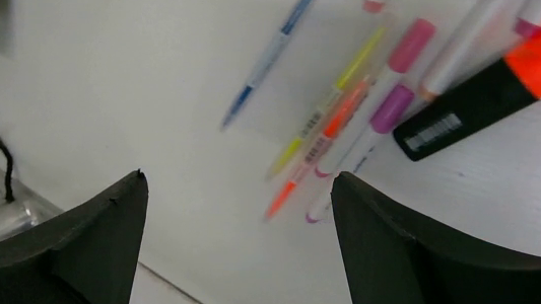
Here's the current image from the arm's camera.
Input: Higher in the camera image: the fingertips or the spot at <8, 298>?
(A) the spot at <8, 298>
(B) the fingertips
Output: B
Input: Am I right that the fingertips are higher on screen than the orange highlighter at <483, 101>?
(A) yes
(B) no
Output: B
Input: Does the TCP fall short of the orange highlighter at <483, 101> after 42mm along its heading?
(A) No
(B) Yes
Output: B
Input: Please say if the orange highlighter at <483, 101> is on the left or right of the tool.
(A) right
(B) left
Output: A
